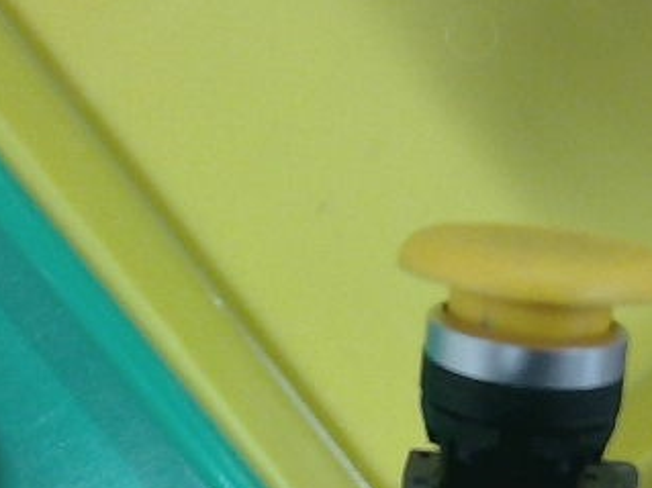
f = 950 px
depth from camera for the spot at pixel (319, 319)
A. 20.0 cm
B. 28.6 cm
B.
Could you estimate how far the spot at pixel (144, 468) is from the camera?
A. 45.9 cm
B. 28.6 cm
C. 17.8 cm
B.
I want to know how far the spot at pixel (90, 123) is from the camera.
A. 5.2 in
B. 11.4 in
B.
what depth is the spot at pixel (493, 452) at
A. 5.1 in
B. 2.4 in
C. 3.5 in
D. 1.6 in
A.
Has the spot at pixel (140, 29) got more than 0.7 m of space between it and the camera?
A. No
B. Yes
A.
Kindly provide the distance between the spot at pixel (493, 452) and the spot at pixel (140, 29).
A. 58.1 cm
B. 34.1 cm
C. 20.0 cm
C.
